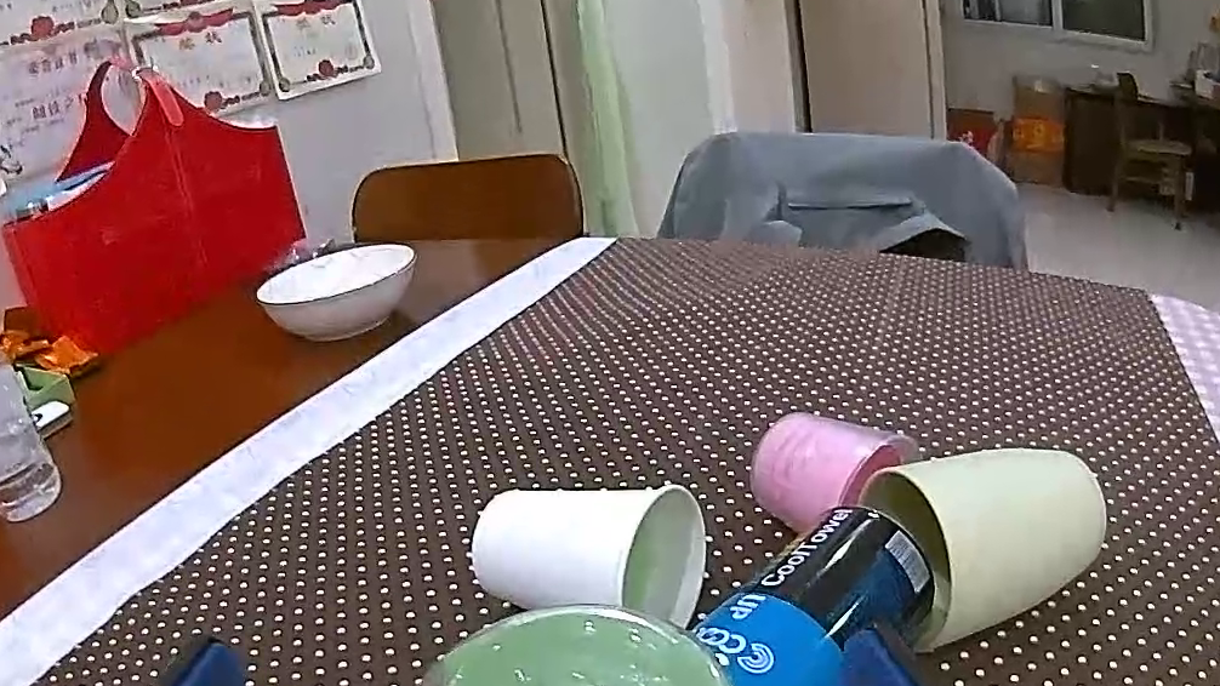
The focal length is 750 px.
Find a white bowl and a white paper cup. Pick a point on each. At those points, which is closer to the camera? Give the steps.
White bowl: pixel (330, 308), depth ≈ 69.6 cm
White paper cup: pixel (546, 548), depth ≈ 31.9 cm
Comparison: 31.9 < 69.6
Closer: white paper cup
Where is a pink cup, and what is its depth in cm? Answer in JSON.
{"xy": [815, 467], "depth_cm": 34.4}
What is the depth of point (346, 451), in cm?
52.0
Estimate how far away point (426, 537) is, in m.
0.421
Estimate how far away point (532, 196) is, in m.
1.102
